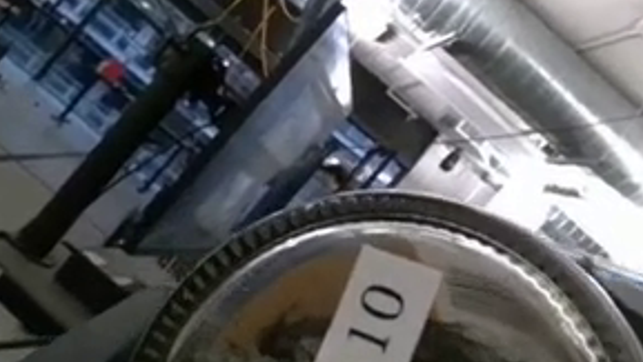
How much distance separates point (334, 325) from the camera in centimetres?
10.0

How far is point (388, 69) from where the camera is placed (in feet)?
14.090

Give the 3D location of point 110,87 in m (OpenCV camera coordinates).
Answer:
(-1.349, -0.595, 4.571)

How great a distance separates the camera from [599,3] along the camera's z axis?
3291mm

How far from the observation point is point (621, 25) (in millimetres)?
3316

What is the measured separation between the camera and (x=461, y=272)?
101mm

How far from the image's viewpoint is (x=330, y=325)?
0.100 m

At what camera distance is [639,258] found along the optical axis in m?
4.010

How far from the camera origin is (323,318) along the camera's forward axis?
10.1 centimetres

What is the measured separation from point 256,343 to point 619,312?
0.049m

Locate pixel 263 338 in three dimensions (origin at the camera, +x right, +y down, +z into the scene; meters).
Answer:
(-0.008, 0.022, 0.100)

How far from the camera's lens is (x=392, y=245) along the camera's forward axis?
4.10 inches

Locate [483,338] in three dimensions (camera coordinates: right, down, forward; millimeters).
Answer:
(22, 21, 97)
